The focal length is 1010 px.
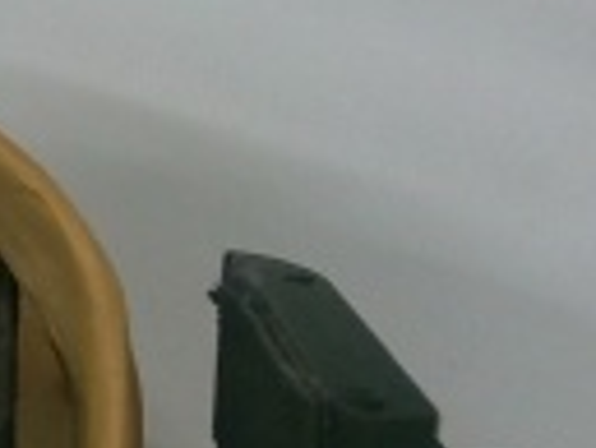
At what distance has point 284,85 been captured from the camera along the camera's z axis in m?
0.160

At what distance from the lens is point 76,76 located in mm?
155

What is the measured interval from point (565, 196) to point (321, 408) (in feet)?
0.308

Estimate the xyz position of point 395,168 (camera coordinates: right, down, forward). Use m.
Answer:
(0.013, -0.008, 0.159)

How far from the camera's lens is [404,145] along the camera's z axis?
160mm

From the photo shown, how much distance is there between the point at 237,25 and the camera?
0.530 feet

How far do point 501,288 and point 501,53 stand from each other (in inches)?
1.45

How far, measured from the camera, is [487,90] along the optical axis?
16.4cm

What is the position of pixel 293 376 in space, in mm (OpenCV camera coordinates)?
(-1, 12, 82)

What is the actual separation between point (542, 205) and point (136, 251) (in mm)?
59

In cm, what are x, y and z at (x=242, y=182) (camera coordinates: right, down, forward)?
(-0.9, -0.6, 15.4)

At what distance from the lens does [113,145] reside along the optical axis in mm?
153

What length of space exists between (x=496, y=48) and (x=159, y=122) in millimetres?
52

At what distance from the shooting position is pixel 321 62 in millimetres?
162

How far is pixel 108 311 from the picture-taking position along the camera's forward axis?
0.089 m

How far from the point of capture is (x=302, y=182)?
15.6 centimetres
